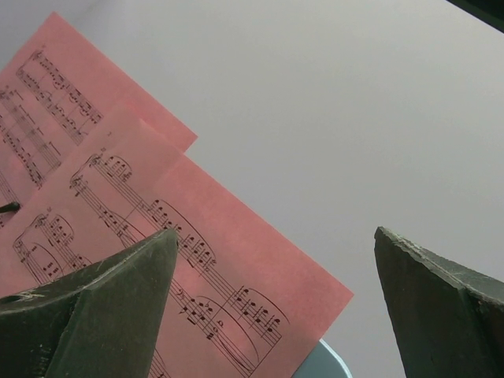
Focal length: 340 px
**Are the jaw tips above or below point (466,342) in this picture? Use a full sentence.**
The jaw tips appear above point (466,342) in the picture.

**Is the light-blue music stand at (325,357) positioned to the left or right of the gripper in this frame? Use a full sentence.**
Aligning the TCP with the light-blue music stand at (325,357) requires a shift to the right.

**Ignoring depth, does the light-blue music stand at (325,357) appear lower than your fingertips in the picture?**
Yes.

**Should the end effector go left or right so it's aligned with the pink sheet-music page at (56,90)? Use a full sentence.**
Aligning the TCP with the pink sheet-music page at (56,90) requires a shift to the left.

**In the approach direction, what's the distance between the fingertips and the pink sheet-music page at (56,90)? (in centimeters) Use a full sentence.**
The along-axis distance from the fingertips to the pink sheet-music page at (56,90) works out to 16.1 cm.

